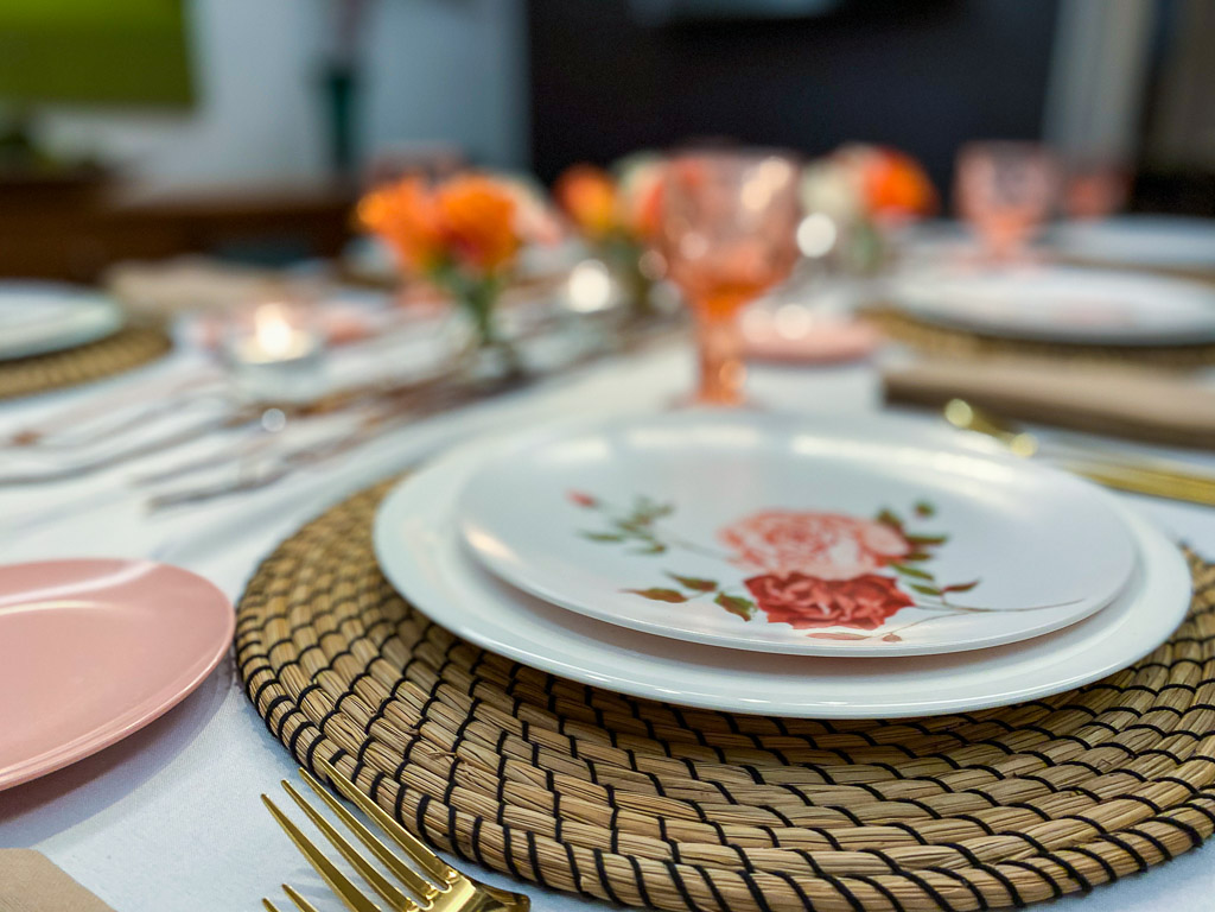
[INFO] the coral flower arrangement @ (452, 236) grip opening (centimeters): 9.5
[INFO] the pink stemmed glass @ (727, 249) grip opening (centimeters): 8.1
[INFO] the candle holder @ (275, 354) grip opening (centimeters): 6.1
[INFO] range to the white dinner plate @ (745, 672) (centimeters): 40.0
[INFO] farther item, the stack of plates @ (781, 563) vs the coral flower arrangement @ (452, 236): coral flower arrangement
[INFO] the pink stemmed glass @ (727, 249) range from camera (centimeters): 73.4
